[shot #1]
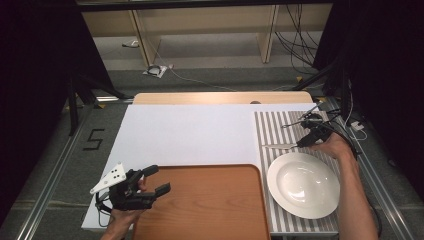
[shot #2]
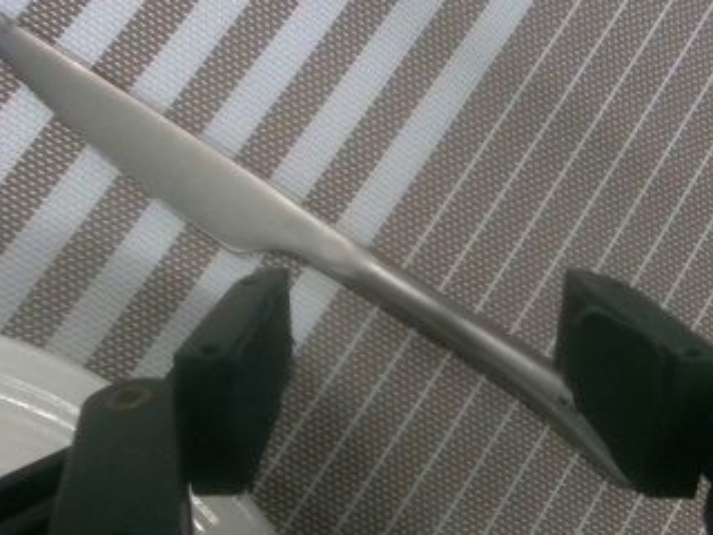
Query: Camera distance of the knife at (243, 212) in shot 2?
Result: 5.7 in.
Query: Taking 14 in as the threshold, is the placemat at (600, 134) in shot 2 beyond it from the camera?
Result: No.
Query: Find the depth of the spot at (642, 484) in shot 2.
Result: 2.7 in.
